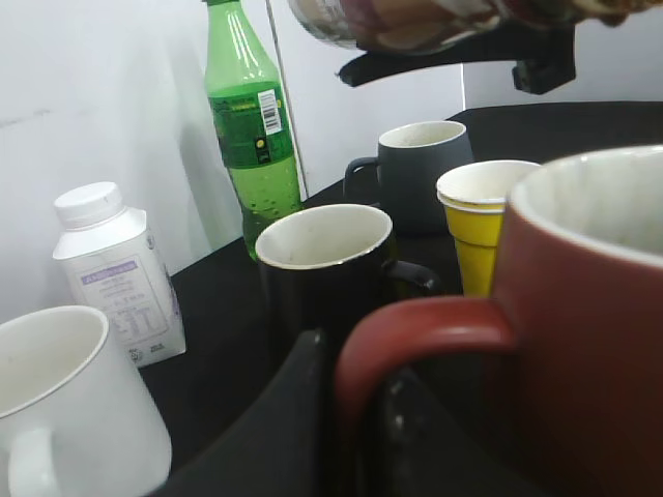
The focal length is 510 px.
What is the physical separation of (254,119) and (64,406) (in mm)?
253

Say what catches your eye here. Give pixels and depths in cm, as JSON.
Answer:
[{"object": "green bottle", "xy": [250, 124], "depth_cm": 39.9}]

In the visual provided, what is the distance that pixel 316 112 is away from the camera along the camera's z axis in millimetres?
583

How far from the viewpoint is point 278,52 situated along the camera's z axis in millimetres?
537

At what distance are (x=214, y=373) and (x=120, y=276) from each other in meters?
0.085

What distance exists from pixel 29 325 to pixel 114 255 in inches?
2.69

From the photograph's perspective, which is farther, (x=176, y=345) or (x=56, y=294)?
(x=56, y=294)

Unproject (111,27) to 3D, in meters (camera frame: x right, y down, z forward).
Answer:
(-0.174, -0.160, 0.406)

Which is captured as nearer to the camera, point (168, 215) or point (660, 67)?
point (168, 215)

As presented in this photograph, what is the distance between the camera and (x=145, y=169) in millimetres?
441

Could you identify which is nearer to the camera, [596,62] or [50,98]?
[50,98]

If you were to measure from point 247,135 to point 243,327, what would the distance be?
0.490 ft

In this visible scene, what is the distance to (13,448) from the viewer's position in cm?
19.1

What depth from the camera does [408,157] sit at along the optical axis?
1.406 feet

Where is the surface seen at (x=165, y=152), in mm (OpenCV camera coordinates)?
(-148, -69, 453)

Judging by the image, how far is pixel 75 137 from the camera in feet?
1.301

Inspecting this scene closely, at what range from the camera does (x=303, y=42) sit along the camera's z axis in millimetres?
556

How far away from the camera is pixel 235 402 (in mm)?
298
